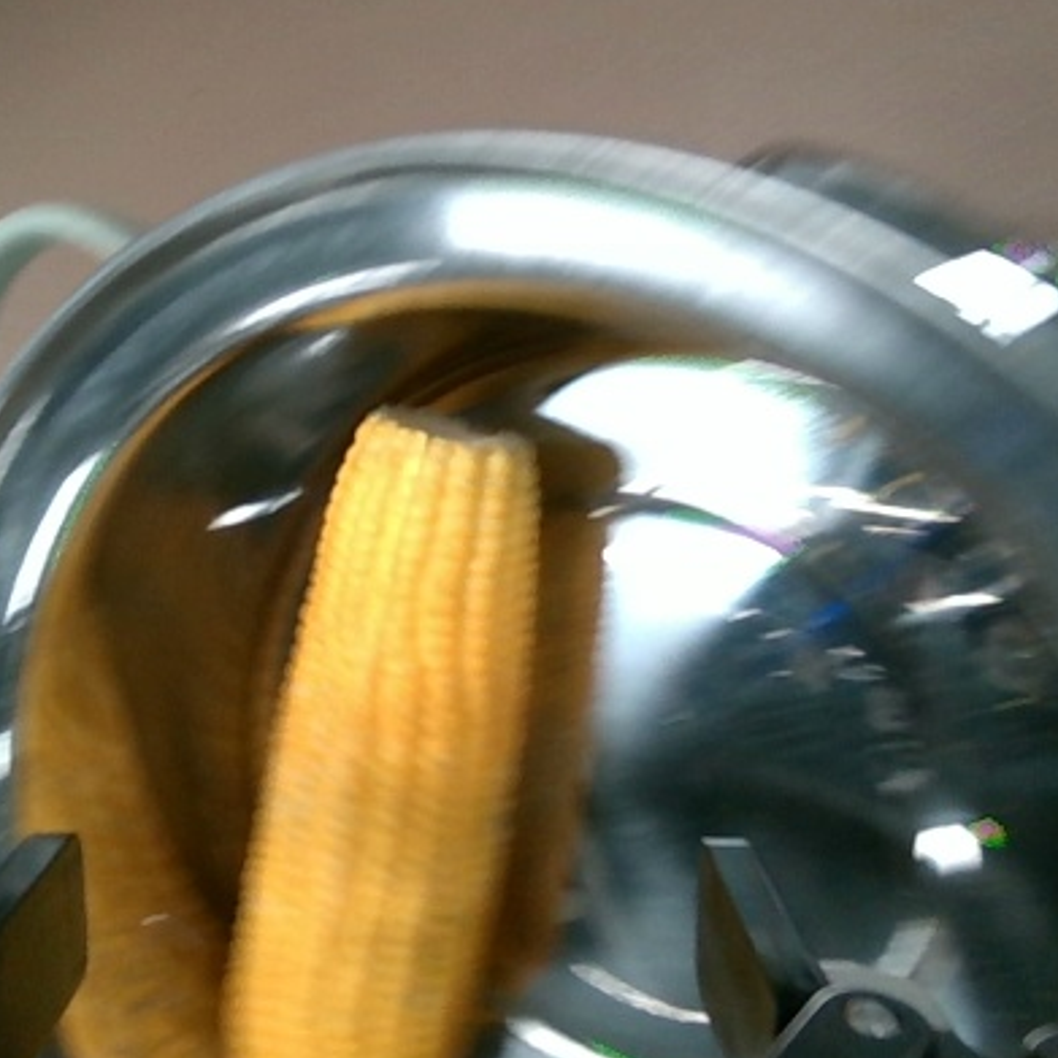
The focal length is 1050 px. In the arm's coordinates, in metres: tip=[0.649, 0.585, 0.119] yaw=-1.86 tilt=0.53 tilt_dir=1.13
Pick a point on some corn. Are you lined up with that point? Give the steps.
Corn: at (396, 756)
Spot straight below the gripper: (604, 735)
Gap right in the picture ≈ -0.020 m
Gap up in the picture ≈ 0.007 m
Picture right, in the arm's axes = (cos(yaw), sin(yaw)) = (cos(-1.86), sin(-1.86)) = (-0.285, -0.958)
Picture up, in the arm's axes = (-sin(yaw), cos(yaw)) = (0.958, -0.285)
Move = gap right × picture right + gap up × picture up = -0.020 × (-0.285, -0.958) + 0.007 × (0.958, -0.285) = (0.012, 0.017) m
New position = tip + move = (0.649, 0.585) + (0.012, 0.017) = (0.661, 0.602) m
Distance to move = √(0.012² + 0.017²) = 0.021 m
Lined up (within 0.02 m)? 0.021 ≥ 0.02, so no
